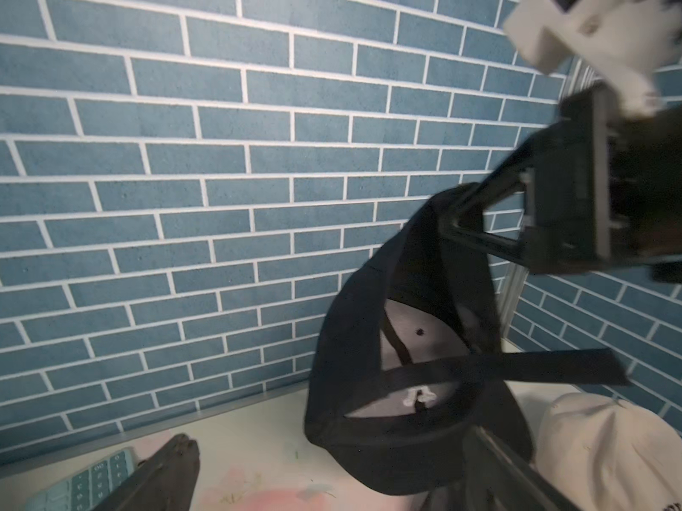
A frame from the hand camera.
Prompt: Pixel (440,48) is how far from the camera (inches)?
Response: 19

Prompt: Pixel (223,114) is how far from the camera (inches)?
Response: 15

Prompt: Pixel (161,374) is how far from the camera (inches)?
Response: 18

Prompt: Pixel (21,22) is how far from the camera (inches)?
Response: 11

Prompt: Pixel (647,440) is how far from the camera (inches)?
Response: 15

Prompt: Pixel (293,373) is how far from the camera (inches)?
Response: 23

